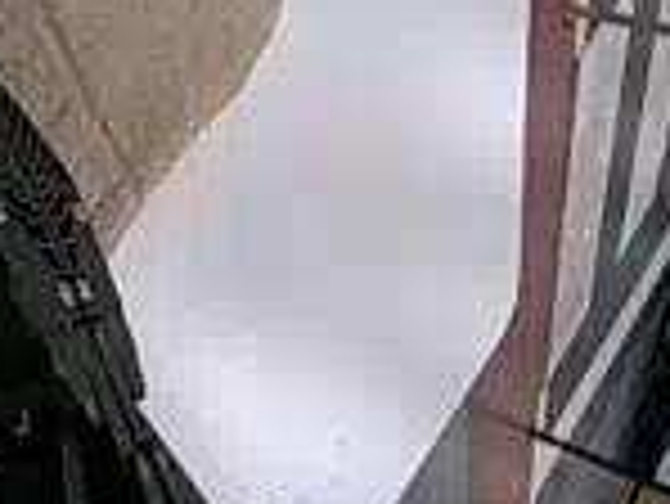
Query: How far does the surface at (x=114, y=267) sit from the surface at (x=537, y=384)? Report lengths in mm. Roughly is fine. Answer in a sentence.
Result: A straight line from the surface at (x=537, y=384) to the surface at (x=114, y=267) would be 5011 millimeters long.
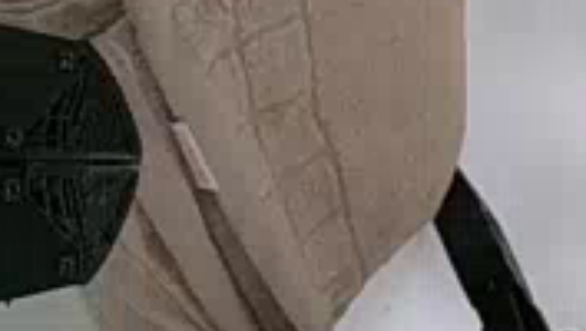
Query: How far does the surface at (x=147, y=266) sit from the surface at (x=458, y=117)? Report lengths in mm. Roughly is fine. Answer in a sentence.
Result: A straight line from the surface at (x=458, y=117) to the surface at (x=147, y=266) would be 170 millimeters long.
